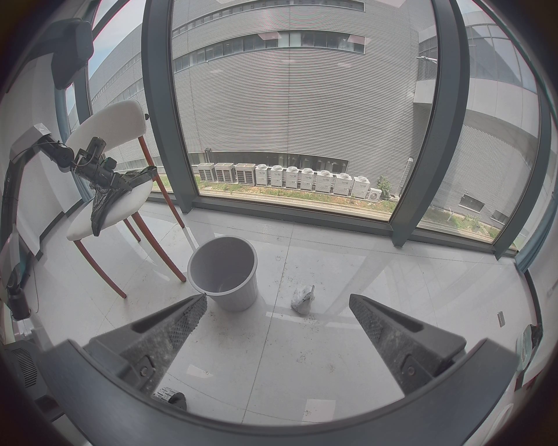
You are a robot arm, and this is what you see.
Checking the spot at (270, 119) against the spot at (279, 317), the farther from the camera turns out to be the spot at (270, 119).
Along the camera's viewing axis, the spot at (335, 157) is 727 millimetres out.
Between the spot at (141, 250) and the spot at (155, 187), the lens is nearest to the spot at (141, 250).
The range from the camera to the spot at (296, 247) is 803 millimetres.
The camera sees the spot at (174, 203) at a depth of 1096 millimetres.
